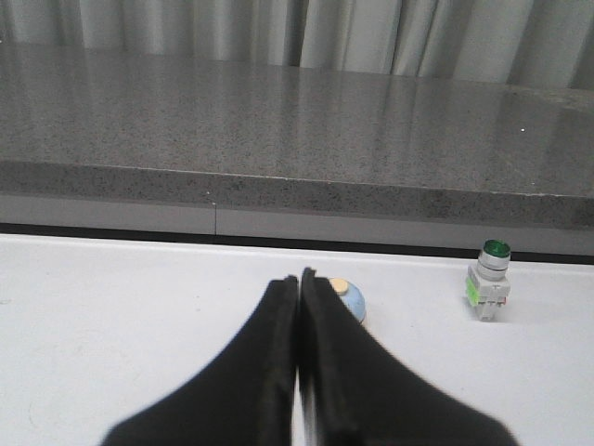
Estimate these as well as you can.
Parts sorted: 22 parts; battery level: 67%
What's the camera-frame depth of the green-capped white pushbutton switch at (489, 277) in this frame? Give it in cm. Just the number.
44.9
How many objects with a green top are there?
There is one object with a green top.
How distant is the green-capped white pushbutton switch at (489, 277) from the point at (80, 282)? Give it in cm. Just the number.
41.7
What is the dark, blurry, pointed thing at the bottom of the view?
It looks like the robot's own gripper.
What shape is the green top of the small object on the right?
Round, like a short cylinder.
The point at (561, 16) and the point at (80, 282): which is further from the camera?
point at (561, 16)
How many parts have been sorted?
22 parts have been sorted.
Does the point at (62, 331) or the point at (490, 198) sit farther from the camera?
point at (490, 198)
